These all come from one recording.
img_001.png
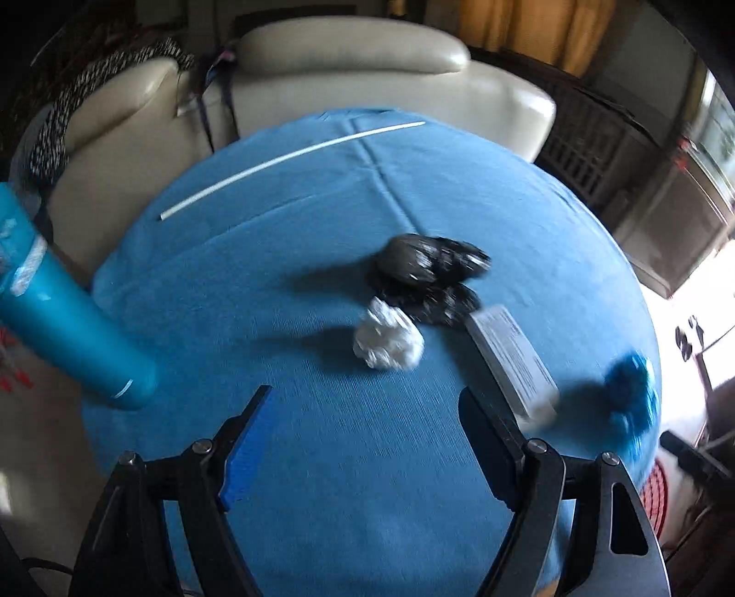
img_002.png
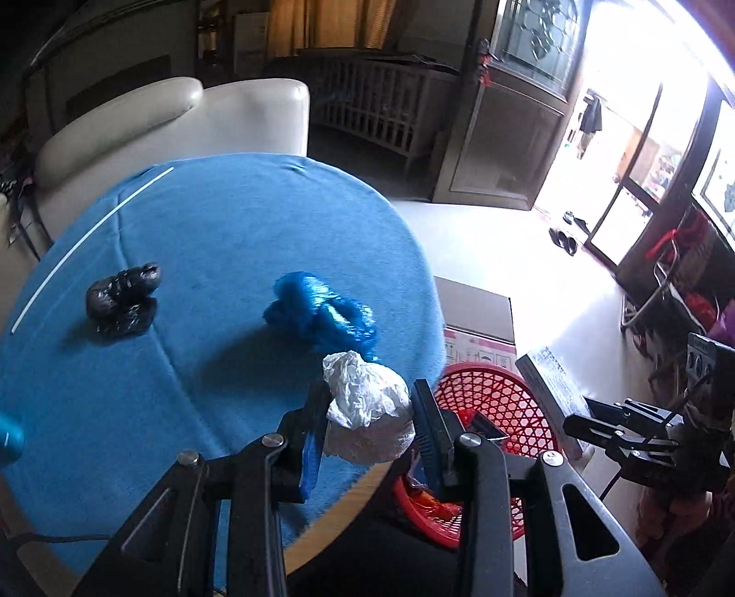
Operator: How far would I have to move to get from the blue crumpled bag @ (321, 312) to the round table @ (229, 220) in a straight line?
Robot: about 11.1 inches
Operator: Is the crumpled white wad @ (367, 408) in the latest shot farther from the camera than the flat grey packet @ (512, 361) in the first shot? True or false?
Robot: false
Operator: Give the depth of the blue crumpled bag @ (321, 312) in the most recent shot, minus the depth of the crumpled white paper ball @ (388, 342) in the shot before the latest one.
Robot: 1.4 inches
